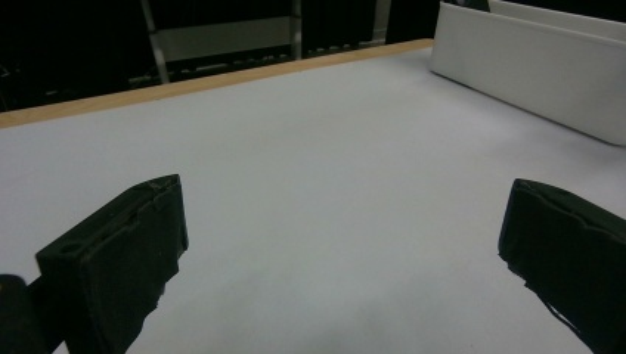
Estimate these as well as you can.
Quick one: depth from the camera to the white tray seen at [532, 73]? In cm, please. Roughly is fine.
36 centimeters

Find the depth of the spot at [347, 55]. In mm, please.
596 millimeters

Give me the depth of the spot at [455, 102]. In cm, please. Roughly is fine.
40 centimeters

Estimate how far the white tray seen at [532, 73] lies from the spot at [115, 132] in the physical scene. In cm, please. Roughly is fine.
46 centimeters

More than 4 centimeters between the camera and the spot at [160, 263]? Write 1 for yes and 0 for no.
1

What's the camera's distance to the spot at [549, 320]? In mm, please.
179 millimeters

